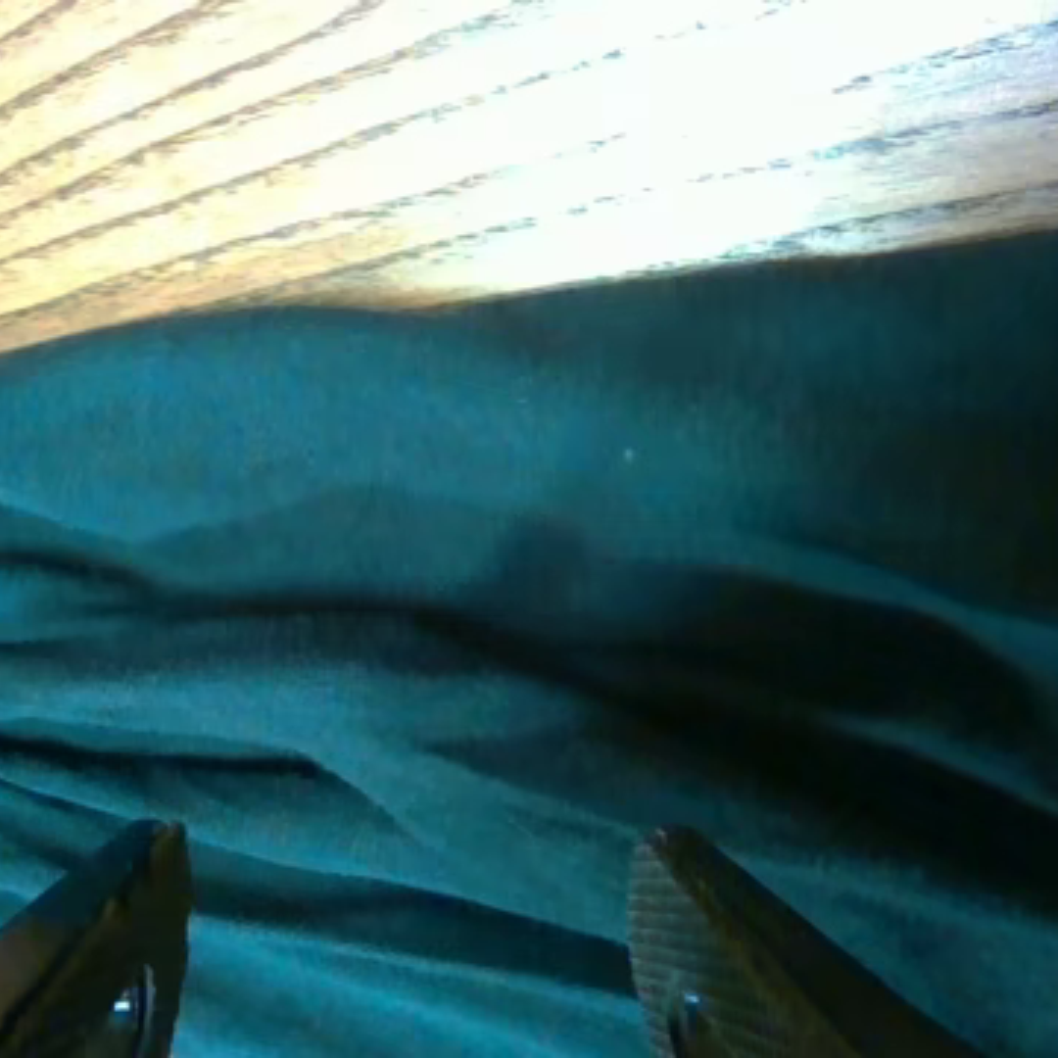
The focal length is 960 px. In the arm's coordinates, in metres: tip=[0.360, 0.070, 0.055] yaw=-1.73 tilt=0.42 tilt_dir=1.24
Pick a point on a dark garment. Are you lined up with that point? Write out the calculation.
Dark garment: pixel (821, 559)
Spot straight below the gripper: (565, 625)
Offset right in the image ≈ 0.035 m
Offset up in the image ≈ 0.018 m
Image right, in the arm's axes = (cos(yaw), sin(yaw)) = (cos(-1.73), sin(-1.73)) = (-0.159, -0.987)
Image up, in the arm's axes = (-sin(yaw), cos(yaw)) = (0.987, -0.159)
Move = offset right × image right + offset up × image up = 0.035 × (-0.159, -0.987) + 0.018 × (0.987, -0.159) = (0.012, -0.037) m
New position = tip + move = (0.360, 0.070) + (0.012, -0.037) = (0.372, 0.033) m
Length of the move = √(0.012² + (-0.037)²) = 0.039 m
Lined up (within 0.02 m)? 0.039 ≥ 0.02, so no
